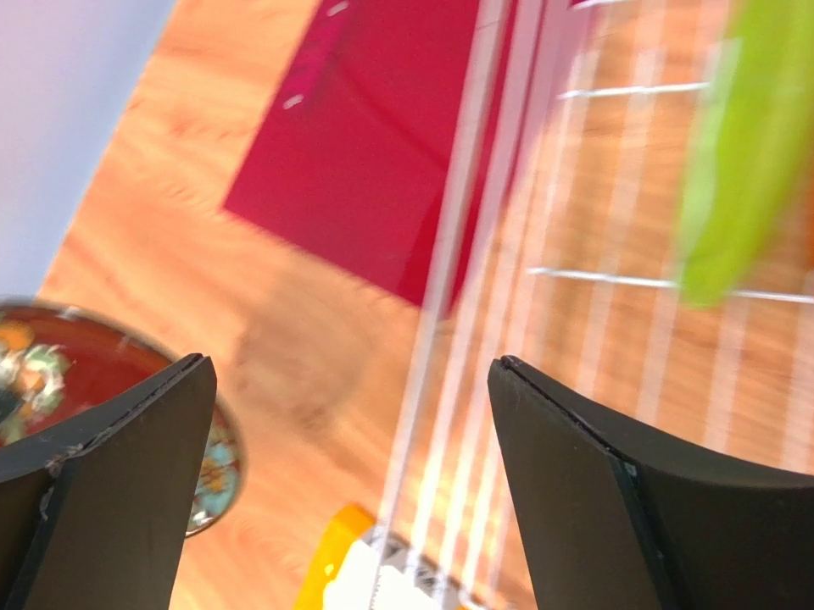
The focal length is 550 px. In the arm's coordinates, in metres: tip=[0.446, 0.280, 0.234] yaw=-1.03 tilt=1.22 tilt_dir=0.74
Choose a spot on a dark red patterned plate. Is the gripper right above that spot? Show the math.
Dark red patterned plate: at (38, 348)
Going straight down, the gripper lands at: (523, 418)
Error right in the image ≈ -0.160 m
Error up in the image ≈ 0.023 m
Image right, in the arm's axes = (cos(yaw), sin(yaw)) = (cos(-1.03), sin(-1.03)) = (0.515, -0.857)
Image up, in the arm's axes = (-sin(yaw), cos(yaw)) = (0.857, 0.515)
Move = error right × image right + error up × image up = -0.160 × (0.515, -0.857) + 0.023 × (0.857, 0.515) = (-0.063, 0.149) m
Goal = tip + move = (0.446, 0.280) + (-0.063, 0.149) = (0.383, 0.429) m
Distance to move = √((-0.063)² + 0.149²) = 0.162 m
Lined up (within 0.02 m)? 0.162 ≥ 0.02, so no
